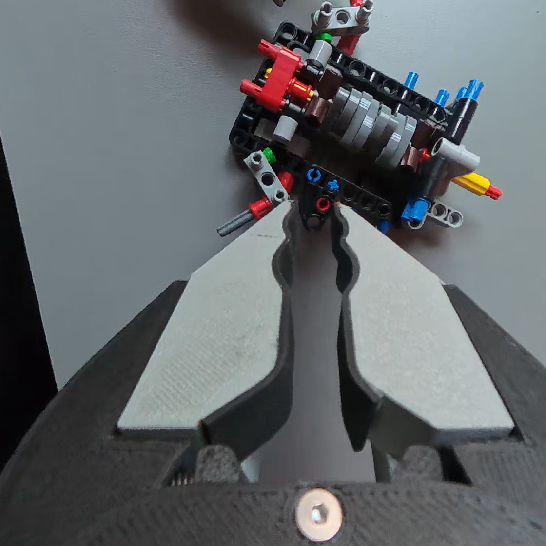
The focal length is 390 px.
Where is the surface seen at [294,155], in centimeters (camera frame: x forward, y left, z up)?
(15.4, -0.9, 4.8)

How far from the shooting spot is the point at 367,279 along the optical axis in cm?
9.5

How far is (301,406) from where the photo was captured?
0.602ft

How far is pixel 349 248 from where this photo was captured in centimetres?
10.6

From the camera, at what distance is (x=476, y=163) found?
0.432 ft

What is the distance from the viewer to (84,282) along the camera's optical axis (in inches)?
6.95

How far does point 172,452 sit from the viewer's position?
0.07m

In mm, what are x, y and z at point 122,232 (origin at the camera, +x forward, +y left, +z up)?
(174, 62, 18)

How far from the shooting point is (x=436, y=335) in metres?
0.08

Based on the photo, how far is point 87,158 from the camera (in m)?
0.17

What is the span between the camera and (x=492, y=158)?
170 millimetres

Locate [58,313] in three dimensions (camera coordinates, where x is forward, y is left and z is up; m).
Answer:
(0.178, 0.088, -0.016)

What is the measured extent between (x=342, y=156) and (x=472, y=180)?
54mm
